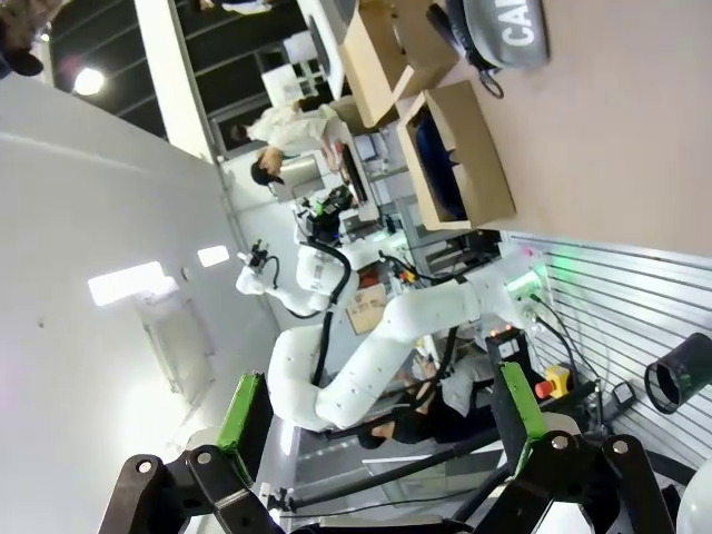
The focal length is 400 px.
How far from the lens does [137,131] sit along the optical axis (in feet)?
11.271

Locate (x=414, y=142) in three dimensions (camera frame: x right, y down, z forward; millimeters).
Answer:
(120, -272, 797)

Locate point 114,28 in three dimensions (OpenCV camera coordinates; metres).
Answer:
(-3.815, -3.899, 4.713)

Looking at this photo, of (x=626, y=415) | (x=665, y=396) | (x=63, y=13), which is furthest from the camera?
(x=63, y=13)

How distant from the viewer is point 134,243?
287.5 centimetres

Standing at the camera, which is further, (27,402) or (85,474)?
(85,474)

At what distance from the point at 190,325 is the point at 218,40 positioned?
4.339 metres

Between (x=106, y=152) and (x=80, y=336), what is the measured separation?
5.352 feet

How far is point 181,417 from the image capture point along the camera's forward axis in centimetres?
268.3

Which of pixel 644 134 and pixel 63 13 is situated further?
pixel 63 13

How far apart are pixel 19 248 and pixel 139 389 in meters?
1.197

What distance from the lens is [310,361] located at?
1044mm

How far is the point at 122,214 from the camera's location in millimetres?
2812

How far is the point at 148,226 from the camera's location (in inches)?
126.01

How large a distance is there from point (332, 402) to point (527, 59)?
793 mm

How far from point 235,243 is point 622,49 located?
571.9 cm

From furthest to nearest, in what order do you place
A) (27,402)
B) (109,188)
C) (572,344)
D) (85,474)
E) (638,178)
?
(109,188)
(85,474)
(27,402)
(572,344)
(638,178)

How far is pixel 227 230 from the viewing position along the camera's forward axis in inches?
214.50

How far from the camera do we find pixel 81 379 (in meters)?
1.797

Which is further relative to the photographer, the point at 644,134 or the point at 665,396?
the point at 665,396

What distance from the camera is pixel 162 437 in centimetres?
235.1

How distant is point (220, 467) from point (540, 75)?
1.675 ft

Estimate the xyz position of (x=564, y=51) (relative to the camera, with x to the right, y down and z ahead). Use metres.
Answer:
(0.227, -0.244, 0.352)
